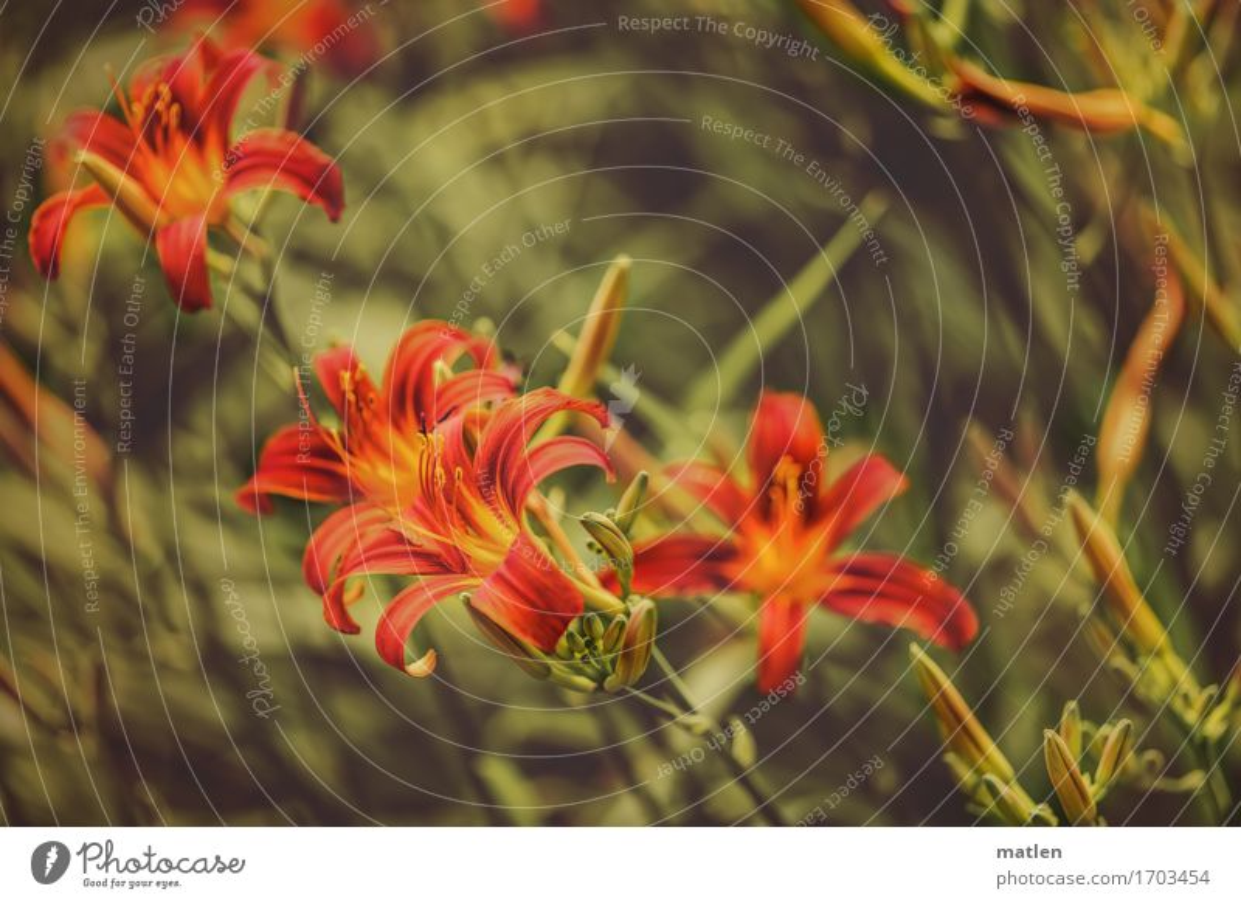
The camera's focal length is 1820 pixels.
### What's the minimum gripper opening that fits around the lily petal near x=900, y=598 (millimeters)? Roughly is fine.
22 mm

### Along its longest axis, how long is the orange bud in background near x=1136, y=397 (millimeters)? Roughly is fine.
87 mm

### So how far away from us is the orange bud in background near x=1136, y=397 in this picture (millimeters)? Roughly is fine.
613 mm

